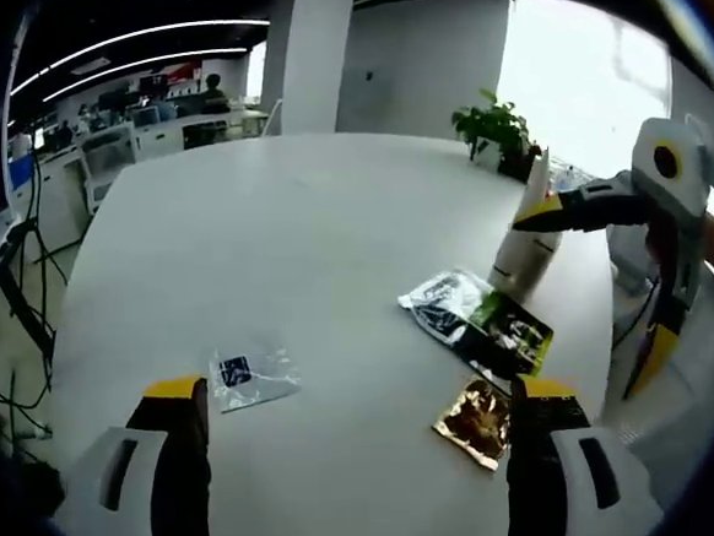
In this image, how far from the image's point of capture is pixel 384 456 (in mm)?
137

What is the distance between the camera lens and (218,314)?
0.699ft

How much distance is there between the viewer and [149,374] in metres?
0.147

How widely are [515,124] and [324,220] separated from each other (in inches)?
38.65

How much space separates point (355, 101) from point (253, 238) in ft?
11.502

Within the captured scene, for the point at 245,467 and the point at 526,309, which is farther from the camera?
the point at 526,309

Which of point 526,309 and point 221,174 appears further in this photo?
point 221,174

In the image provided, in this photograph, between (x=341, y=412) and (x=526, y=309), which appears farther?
(x=526, y=309)

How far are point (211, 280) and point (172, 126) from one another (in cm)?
221.9

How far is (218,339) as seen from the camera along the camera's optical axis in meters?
0.192

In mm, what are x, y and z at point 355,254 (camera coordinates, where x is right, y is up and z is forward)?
(-2, 16, 316)

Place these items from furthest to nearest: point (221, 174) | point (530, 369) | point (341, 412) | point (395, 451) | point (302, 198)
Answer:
1. point (221, 174)
2. point (302, 198)
3. point (530, 369)
4. point (341, 412)
5. point (395, 451)

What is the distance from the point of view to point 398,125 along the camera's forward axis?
9.153ft

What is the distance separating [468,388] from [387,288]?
0.434ft

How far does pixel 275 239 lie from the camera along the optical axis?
321 millimetres

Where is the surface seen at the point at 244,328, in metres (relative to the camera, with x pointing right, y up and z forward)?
(-0.097, -0.053, 0.207)

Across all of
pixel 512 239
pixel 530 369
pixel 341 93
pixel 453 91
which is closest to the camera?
pixel 530 369

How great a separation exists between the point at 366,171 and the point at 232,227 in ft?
1.276

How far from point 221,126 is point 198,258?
3.656m

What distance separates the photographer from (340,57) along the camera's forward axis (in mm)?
2212

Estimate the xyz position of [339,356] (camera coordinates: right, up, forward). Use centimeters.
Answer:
(-1.4, -7.1, 20.0)

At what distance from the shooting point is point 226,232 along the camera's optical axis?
1.059 ft

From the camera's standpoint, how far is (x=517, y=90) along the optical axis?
5.451 feet
